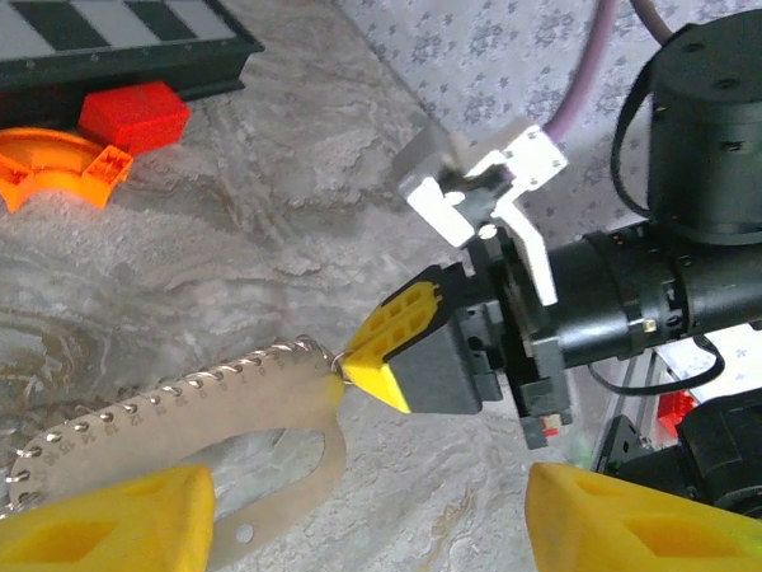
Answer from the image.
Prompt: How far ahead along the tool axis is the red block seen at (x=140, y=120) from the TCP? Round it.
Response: 25 cm

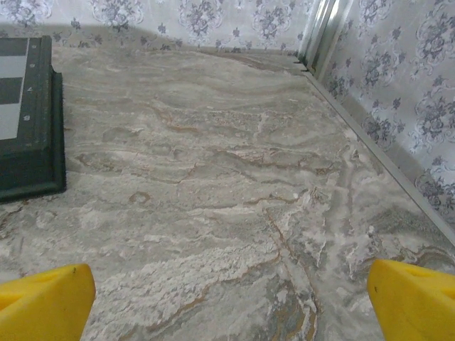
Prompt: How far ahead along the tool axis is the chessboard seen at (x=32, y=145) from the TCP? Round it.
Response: 9 cm

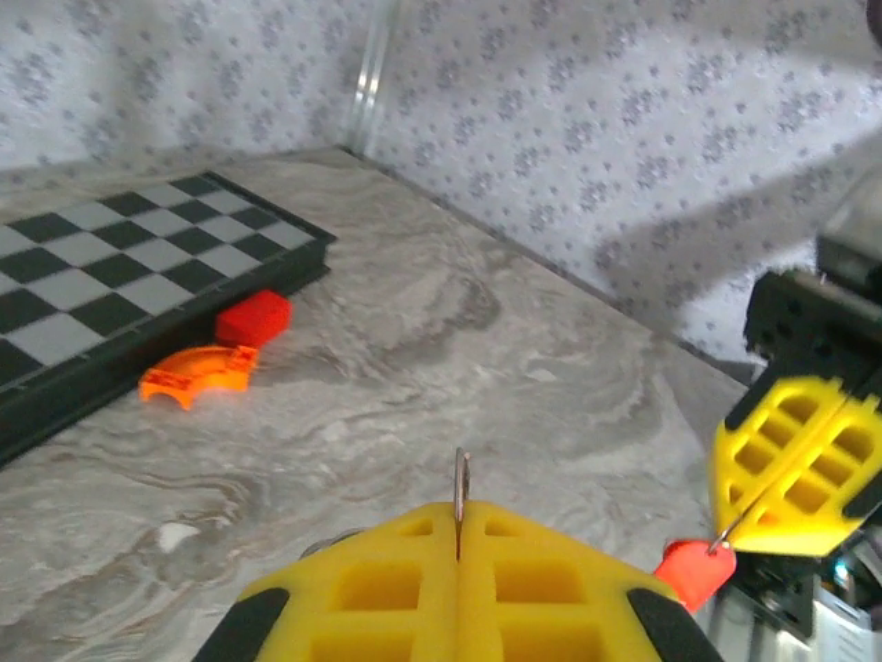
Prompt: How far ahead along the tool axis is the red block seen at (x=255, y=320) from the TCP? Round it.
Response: 34 cm

